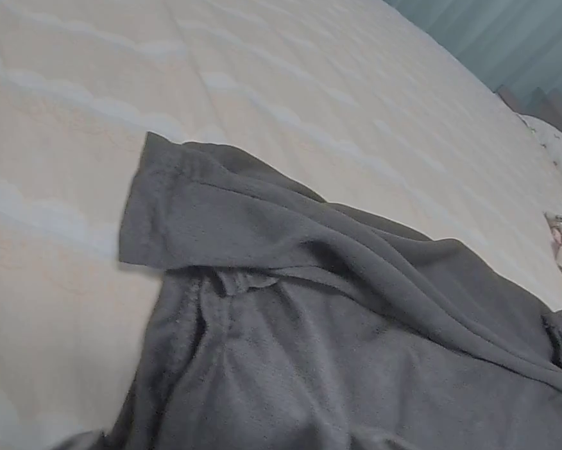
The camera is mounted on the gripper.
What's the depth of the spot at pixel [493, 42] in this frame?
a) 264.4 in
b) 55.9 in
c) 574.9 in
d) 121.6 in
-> b)
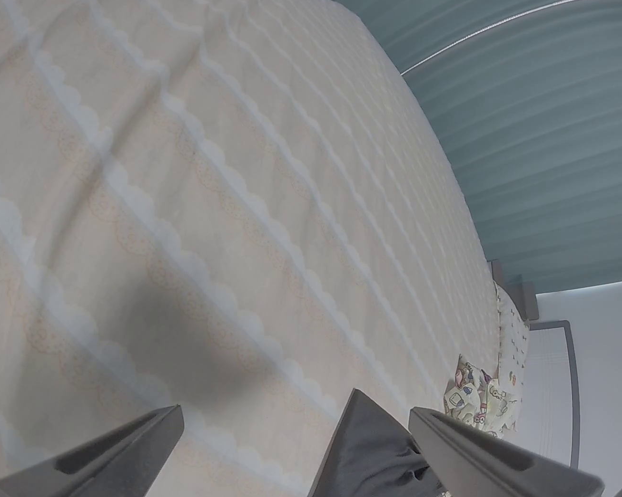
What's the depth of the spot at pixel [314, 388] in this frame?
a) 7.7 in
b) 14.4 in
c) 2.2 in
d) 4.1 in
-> a)
